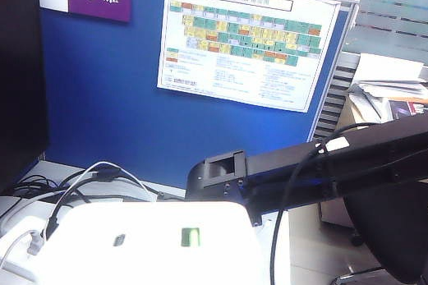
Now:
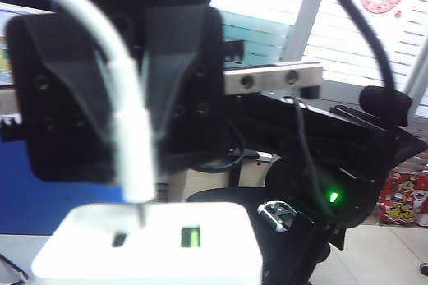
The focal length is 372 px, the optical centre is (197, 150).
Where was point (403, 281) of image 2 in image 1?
out of view
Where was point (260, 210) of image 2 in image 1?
out of view
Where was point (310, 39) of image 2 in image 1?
out of view
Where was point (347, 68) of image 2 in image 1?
out of view
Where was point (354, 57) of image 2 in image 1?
out of view
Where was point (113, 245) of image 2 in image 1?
on the gripper
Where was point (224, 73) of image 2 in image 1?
moved
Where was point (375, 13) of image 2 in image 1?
out of view
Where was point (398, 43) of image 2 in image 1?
out of view
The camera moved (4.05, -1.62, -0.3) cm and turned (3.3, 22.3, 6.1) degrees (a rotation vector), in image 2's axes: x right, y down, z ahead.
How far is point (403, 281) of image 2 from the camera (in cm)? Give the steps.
In image 1: out of view, so can't triangulate
Estimated depth ≈ 203.8 cm
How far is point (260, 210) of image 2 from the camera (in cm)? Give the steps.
In image 1: out of view, so can't triangulate
Estimated depth ≈ 159.8 cm
